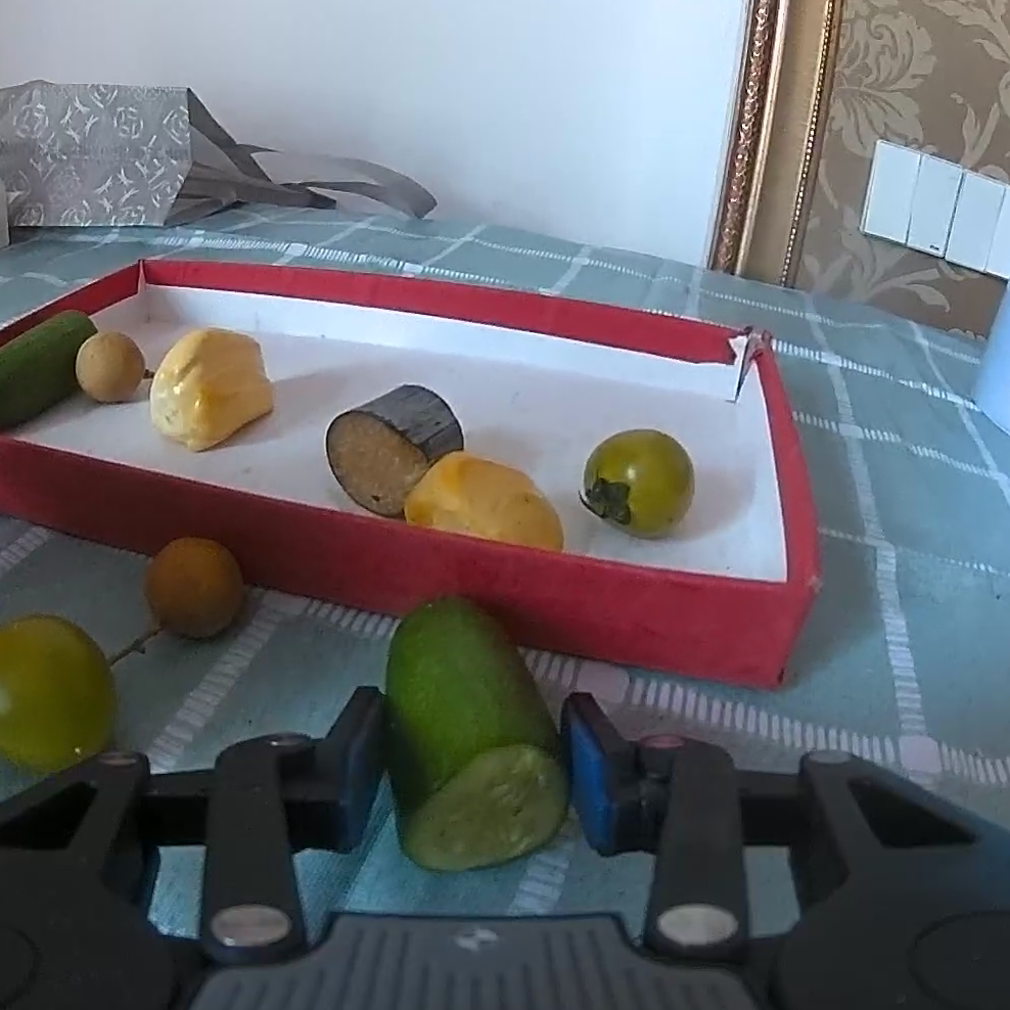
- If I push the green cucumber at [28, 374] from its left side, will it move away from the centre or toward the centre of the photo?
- Toward the centre.
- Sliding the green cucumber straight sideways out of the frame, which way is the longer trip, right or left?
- Right.
